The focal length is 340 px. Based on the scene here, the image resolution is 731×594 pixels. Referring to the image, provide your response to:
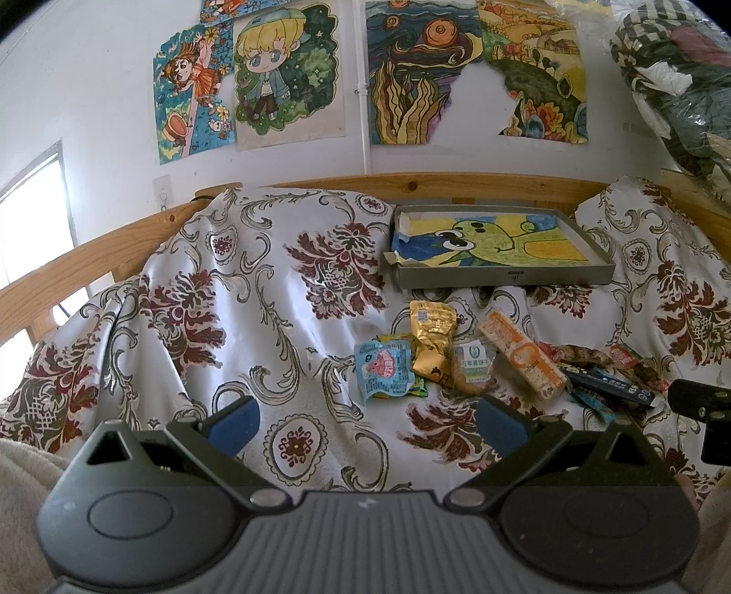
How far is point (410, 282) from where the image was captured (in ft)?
1.568

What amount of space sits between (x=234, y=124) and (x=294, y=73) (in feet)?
0.621

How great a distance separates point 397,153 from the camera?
2.253ft

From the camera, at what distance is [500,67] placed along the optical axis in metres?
0.566

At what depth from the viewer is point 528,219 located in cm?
63.1

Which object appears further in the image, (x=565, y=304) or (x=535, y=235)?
(x=535, y=235)

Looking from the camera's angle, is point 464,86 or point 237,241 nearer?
point 237,241

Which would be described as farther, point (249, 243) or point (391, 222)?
point (391, 222)

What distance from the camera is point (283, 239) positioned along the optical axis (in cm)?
48.3

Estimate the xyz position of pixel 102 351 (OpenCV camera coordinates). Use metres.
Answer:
(-0.254, 0.032, 0.248)

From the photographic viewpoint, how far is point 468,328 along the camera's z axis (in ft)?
1.386

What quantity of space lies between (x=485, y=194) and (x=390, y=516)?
70.7 cm

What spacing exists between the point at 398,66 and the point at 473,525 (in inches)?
31.46

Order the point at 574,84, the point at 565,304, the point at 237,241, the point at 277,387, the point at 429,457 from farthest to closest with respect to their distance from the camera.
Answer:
the point at 574,84 → the point at 237,241 → the point at 565,304 → the point at 277,387 → the point at 429,457

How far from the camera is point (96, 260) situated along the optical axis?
37.4cm

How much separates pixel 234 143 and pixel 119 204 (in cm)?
44.1

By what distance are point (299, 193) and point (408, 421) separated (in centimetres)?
42.6

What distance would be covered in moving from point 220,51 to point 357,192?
1.765 feet

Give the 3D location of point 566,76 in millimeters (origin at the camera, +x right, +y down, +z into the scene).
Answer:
(468, -572, 544)

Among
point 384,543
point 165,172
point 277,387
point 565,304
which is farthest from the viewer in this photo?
point 165,172

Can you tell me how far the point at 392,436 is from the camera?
0.298m

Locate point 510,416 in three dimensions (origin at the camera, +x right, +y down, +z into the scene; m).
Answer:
(0.049, 0.035, 0.108)

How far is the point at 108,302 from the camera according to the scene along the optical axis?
0.305 metres
